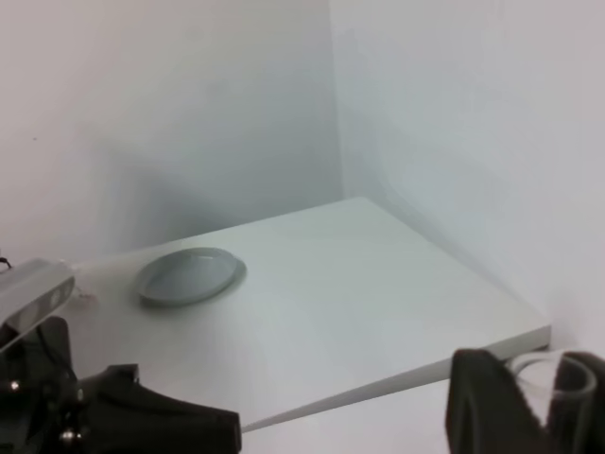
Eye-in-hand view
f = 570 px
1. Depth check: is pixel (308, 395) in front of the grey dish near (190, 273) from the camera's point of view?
Yep.
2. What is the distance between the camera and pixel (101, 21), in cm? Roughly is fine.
101 cm.
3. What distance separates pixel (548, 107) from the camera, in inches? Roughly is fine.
25 in.
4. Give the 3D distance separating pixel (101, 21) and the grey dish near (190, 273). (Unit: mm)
474 mm.
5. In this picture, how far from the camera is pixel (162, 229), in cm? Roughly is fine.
121 cm.
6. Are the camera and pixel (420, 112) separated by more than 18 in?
Yep.
